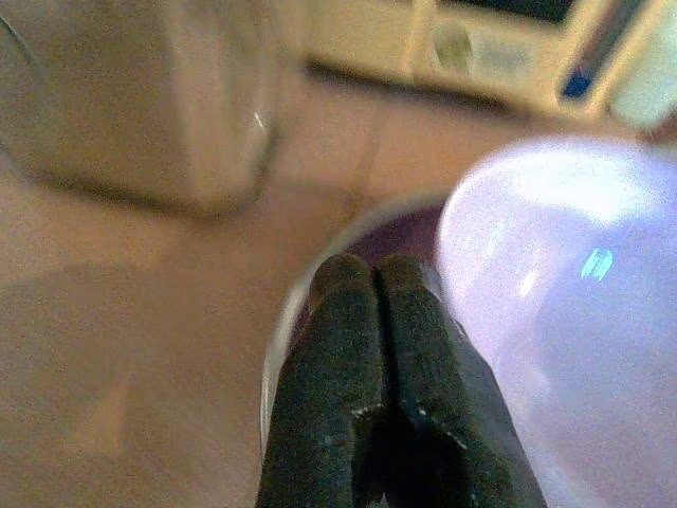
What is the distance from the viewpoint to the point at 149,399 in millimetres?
143

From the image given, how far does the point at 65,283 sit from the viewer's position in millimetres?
169

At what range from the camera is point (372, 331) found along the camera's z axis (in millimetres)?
65

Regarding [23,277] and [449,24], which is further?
[449,24]

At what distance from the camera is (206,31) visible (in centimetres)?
13.1

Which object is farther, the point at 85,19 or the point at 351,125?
the point at 351,125

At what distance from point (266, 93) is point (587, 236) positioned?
14.4 cm

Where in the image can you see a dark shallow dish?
(350, 239)

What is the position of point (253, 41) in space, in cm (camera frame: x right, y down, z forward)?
(-3.2, -7.4, 15.0)

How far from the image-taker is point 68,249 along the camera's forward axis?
0.179 m

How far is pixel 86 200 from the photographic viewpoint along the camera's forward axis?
197mm

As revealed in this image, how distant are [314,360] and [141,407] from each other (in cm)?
10.9

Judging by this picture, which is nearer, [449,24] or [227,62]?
[227,62]

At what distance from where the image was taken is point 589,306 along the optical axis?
173mm

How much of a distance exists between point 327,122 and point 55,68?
0.147 metres

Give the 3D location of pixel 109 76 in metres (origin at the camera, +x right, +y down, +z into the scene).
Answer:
(-0.077, -0.057, 0.138)

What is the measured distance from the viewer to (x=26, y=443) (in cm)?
13.1

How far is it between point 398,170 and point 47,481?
0.200 metres
